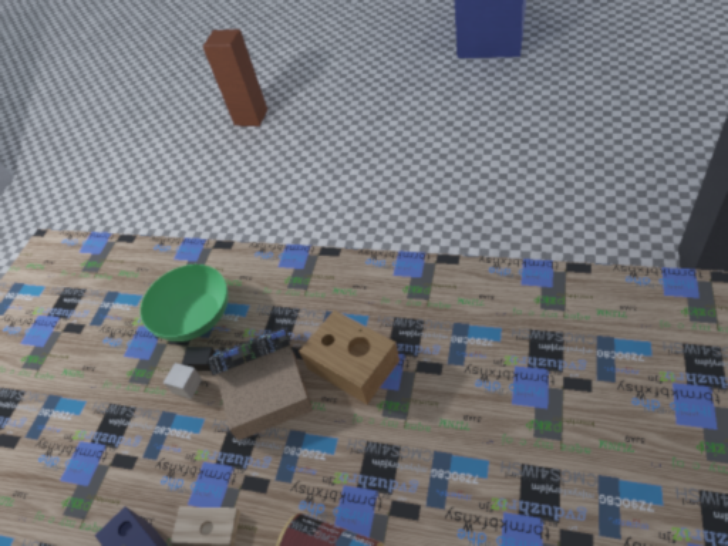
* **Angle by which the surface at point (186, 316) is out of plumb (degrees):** 90 degrees
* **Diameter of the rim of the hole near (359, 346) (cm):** 3.2cm
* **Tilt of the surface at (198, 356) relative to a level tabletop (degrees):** 2 degrees
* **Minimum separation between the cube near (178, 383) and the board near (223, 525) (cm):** 16.2cm
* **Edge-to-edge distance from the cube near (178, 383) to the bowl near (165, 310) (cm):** 3.9cm
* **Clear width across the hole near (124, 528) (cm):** 1.7cm
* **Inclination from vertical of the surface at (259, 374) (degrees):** 90 degrees
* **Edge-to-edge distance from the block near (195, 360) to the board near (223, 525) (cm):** 20.4cm
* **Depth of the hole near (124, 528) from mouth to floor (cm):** 0.6cm
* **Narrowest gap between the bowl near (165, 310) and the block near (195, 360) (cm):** 1.0cm
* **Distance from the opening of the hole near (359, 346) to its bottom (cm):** 1.7cm
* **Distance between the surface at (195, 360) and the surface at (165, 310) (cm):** 13.2cm
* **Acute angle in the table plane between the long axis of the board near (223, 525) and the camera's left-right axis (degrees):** 4 degrees
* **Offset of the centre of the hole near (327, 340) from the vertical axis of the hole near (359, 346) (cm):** 4.7cm
